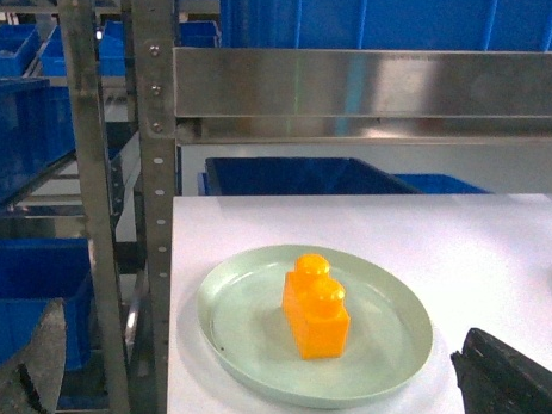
Input: How far in front of the end effector tip, along its axis, is the yellow block at column 317, row 308?
Options: 63 millimetres | 36 millimetres | 190 millimetres | 110 millimetres
Output: 190 millimetres
Input: does the gripper need to shift left to line up with the yellow block at column 317, row 308
Options: No | Yes
Output: No
